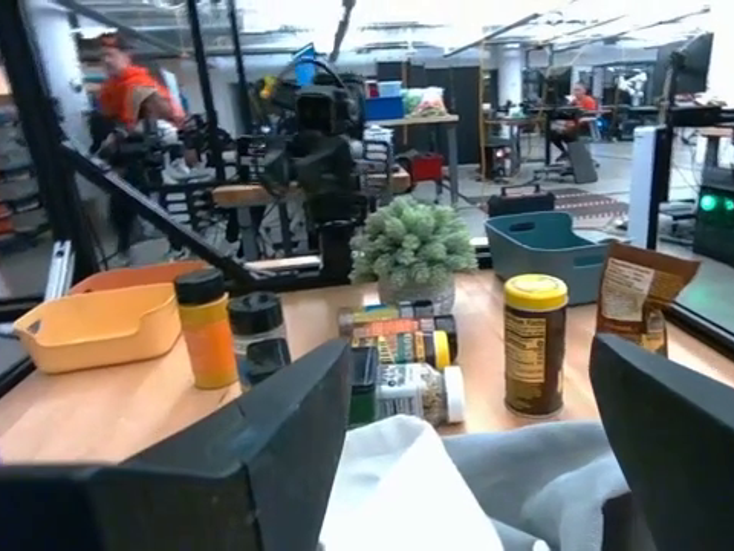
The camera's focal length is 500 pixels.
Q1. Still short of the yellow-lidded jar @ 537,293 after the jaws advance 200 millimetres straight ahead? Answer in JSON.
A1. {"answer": true}

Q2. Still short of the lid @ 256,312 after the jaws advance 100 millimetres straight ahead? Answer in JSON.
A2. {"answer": true}

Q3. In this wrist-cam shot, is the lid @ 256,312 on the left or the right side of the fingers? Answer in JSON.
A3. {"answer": "left"}

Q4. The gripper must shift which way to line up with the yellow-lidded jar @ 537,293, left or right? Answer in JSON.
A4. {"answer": "right"}

